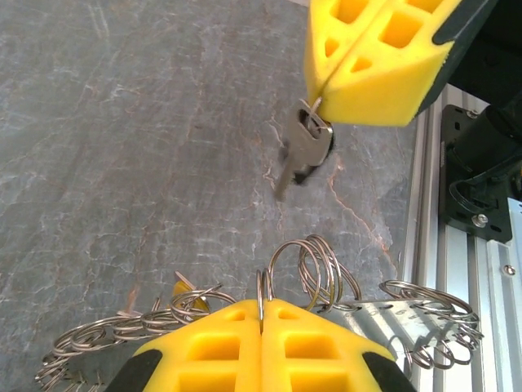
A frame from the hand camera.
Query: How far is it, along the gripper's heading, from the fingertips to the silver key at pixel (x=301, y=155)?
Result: 4.4 centimeters.
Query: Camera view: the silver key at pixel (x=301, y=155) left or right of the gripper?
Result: Right.
